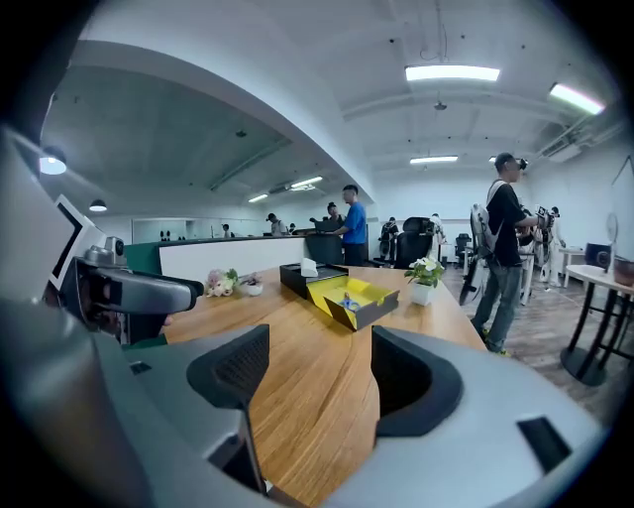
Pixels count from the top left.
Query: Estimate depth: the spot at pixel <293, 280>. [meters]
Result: The distance between the lens and the spot at pixel <293, 280> is 0.565 meters.
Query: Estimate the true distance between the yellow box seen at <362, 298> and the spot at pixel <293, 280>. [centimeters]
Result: A string stretched from the yellow box seen at <362, 298> to the spot at pixel <293, 280> would measure 25.9 centimeters.
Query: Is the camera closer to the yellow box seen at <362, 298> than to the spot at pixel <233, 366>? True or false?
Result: false
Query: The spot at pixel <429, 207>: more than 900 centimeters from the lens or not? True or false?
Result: false
